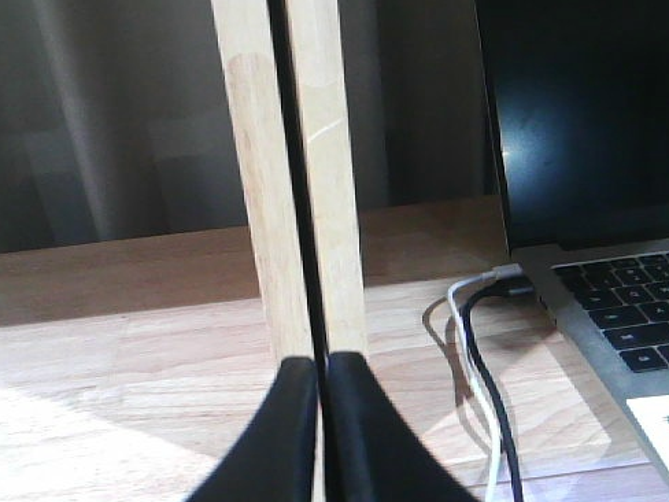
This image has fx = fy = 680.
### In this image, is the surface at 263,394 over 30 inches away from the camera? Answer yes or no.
No.

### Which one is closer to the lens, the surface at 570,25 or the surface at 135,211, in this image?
The nearer to the camera, of the surface at 570,25 and the surface at 135,211, is the surface at 570,25.

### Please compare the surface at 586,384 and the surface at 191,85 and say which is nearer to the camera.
Of the surface at 191,85 and the surface at 586,384, the one nearer the lens is the surface at 586,384.

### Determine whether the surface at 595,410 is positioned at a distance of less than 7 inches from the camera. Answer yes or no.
No.

